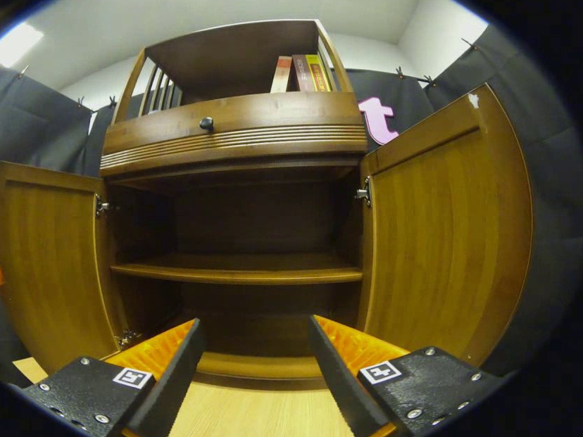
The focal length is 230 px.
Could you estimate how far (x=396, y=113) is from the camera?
3.166 feet

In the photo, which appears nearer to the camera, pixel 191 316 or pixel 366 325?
pixel 366 325

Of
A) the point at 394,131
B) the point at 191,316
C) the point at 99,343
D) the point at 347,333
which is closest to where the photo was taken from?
the point at 347,333

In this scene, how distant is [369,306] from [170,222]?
0.717 meters

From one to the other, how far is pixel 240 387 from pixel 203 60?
127.3 cm

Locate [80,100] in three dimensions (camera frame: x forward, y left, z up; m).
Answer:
(0.823, 1.400, 0.962)

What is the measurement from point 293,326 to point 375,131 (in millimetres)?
997

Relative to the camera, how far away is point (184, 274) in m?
0.411

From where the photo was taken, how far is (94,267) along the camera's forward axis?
0.361 m

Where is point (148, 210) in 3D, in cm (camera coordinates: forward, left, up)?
(60.6, 44.4, 2.7)

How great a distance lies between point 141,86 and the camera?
93.4 cm

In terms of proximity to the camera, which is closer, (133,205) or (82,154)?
(133,205)

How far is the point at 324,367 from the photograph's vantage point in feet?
0.339

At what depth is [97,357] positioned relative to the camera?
0.287 metres

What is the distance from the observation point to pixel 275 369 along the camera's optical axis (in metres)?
0.459

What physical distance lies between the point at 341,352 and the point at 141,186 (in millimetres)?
645

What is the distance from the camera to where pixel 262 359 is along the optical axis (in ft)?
1.661

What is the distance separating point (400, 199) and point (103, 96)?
172.0cm

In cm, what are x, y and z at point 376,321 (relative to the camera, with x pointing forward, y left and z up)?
(33.0, -15.3, -19.4)

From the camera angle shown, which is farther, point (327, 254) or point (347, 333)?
point (327, 254)

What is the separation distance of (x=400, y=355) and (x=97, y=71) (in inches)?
91.35

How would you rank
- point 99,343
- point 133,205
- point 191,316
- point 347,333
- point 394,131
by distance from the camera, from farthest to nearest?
point 394,131
point 191,316
point 133,205
point 99,343
point 347,333

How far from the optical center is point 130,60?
0.953m
